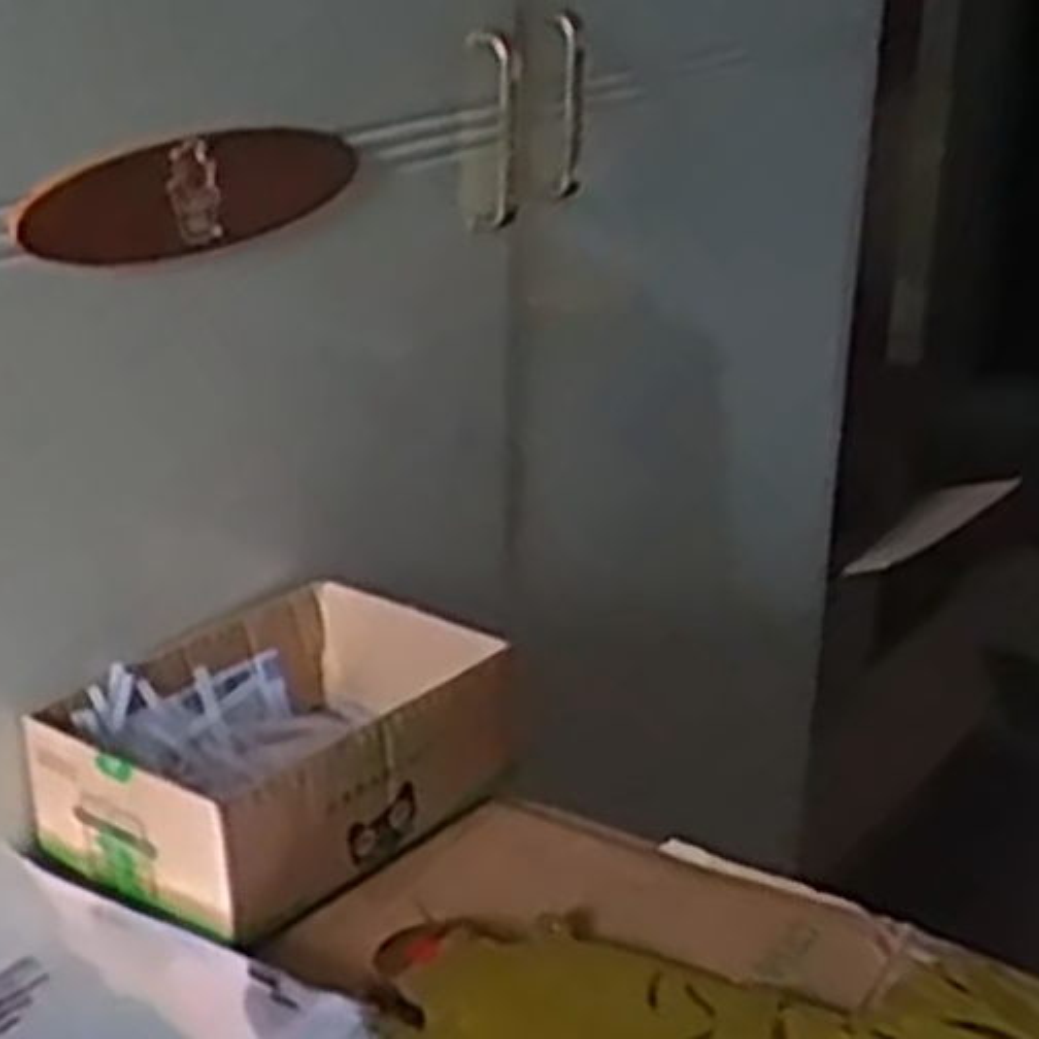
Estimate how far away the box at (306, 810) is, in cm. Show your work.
Endpoints: (70, 868), (506, 641)
Actual size: about 22.0 cm
Size in the image = sqrt((506 - 70)^2 + (868 - 641)^2) = 492 px
Focal length: about 1650 px
Distance from the camera = focal length * actual size / size in the image = 1650 * 22.0 / 492 = 73.8 cm
